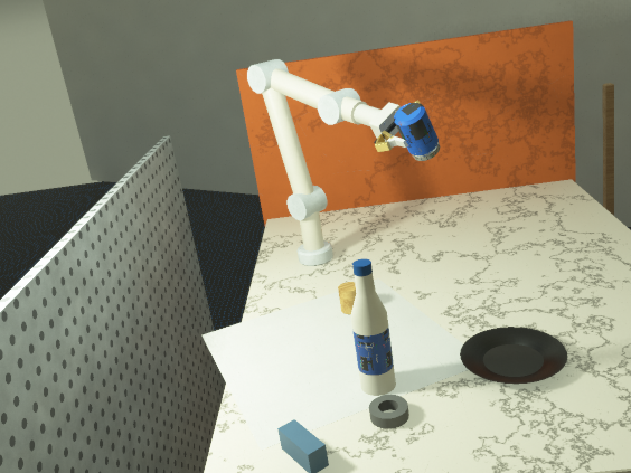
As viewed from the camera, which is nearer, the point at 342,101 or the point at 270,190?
the point at 342,101

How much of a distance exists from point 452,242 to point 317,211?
34.7 centimetres

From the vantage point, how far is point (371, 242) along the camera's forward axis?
5.702 ft

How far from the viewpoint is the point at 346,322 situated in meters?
1.37

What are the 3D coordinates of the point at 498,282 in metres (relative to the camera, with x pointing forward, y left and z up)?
(1.432, -0.391, -0.098)

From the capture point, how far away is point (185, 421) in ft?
5.77

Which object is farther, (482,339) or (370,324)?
(482,339)

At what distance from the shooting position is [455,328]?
1.29 meters

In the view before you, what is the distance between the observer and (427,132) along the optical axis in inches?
50.16

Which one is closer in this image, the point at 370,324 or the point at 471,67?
the point at 370,324

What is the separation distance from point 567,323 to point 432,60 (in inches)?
35.00

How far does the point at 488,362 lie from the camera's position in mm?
1159

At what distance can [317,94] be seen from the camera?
147.5 cm

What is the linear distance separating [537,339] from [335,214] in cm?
89.0

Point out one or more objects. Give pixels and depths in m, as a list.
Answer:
- cylinder (347, 296): 1.382 m
- block (303, 447): 0.976 m
- plate (514, 355): 1.169 m

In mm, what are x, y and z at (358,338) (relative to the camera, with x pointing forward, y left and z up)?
(1096, -70, -166)

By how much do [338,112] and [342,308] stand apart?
0.42 metres

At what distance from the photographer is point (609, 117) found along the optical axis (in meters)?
2.54
